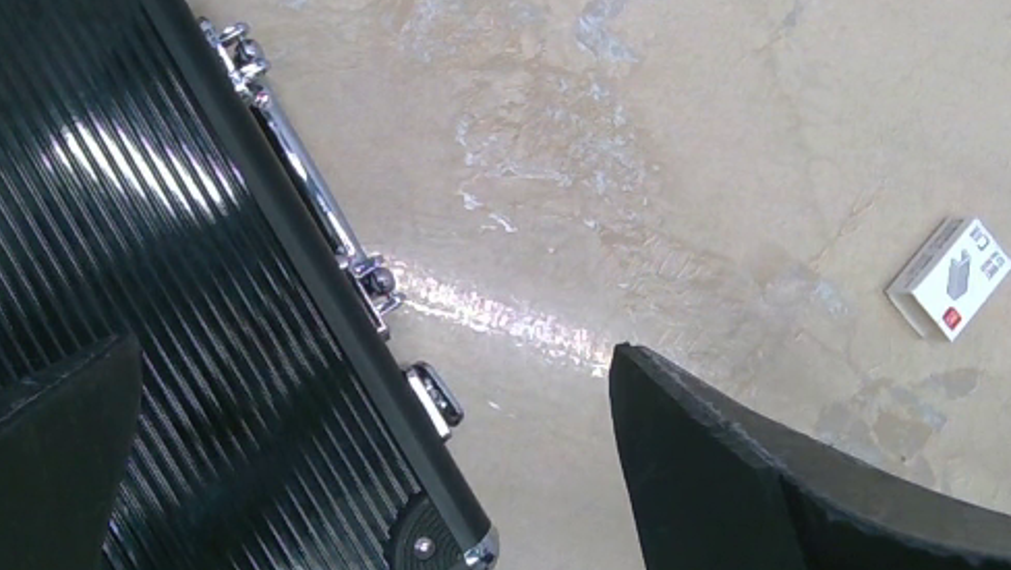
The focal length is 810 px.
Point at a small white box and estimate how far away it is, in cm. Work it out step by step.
Location: (951, 276)
Edges: (912, 324), (989, 232)
Size in pixels = sqrt((989 - 912)^2 + (324 - 232)^2) = 120 px
Actual size ≈ 5.6 cm
Distance = focal length * actual size / size in pixels = 810 * 5.6 / 120 = 37.8 cm
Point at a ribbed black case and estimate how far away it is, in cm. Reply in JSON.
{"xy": [7, 162], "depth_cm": 24.5}
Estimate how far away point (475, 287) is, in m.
0.335
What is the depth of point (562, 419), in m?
0.335
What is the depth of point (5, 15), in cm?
24.9
